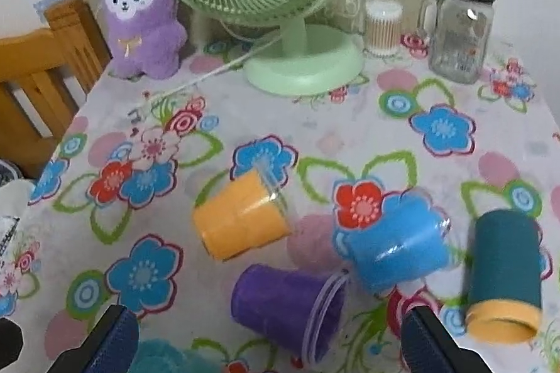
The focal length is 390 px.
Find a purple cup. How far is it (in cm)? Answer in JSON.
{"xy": [294, 309], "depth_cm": 26.6}
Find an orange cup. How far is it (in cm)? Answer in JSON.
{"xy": [245, 218], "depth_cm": 33.2}
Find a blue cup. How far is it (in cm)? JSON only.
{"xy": [402, 247], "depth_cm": 29.1}
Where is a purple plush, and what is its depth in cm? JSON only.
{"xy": [147, 37], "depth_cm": 52.6}
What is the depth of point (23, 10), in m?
0.58
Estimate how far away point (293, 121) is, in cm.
47.6
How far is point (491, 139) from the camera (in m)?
0.41
